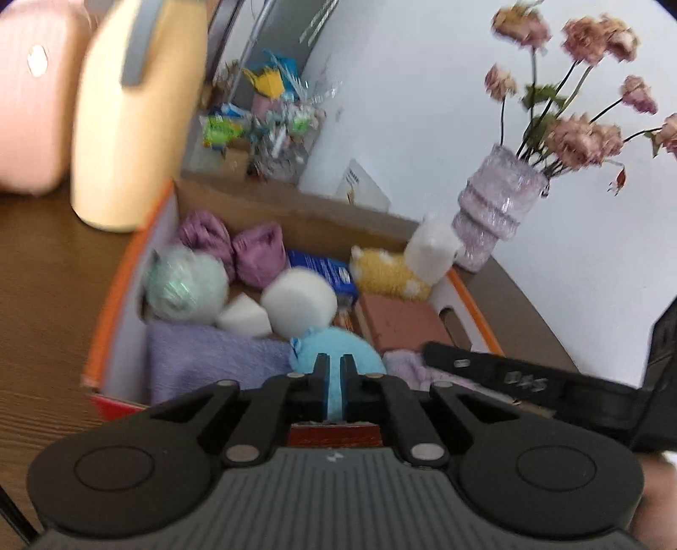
Question: What's the camera's distance to the orange-rimmed box seen at (114,305) (inches)? Just the number.
Answer: 5.9

Question: What's the camera's distance to the white plush seen at (432,250) (inches)? Just the number.
Answer: 12.8

Question: What's the camera's distance to the white foam roll seen at (298,301) (inches)? Just the number.
Answer: 10.0

Question: What's the camera's distance to the smaller white wedge seen at (243,317) (inches)? Just the number.
Answer: 9.6

Question: What's the camera's distance to the spot at (201,285) (inches)? Just the number.
Answer: 8.4

Question: What's the camera's distance to the yellow plush seen at (389,275) (inches)? Just the number.
Answer: 13.5

Question: how far away is the yellow plush seen at (389,275) from the orange-rimmed box seen at (114,305)
In inches, please. Just the number.
Answer: 10.6

Question: Which one is closer to the lens, the lilac towel seen at (203,356) or the spot at (208,149), in this image?
Answer: lilac towel seen at (203,356)

